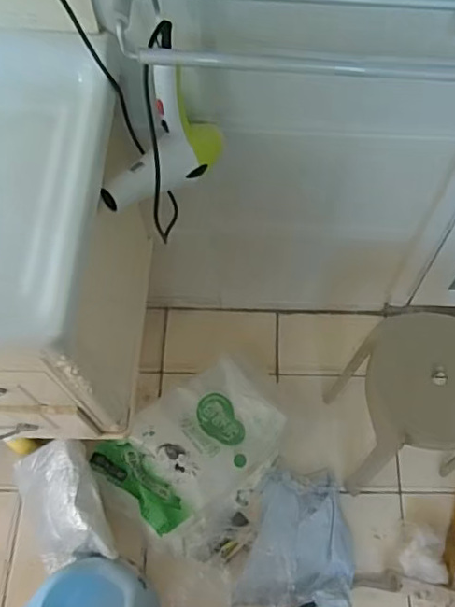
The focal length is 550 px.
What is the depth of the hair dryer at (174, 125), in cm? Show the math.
Opposite edges: (171, 27), (107, 206)
Physical span ≈ 27.1 cm
Span in the image = √((171 − 107)² + (206 − 27)²) = 190 px
Depth = focal length × physical span ÷ span in the image = 550 × 27.1 ÷ 190 = 78.4 cm
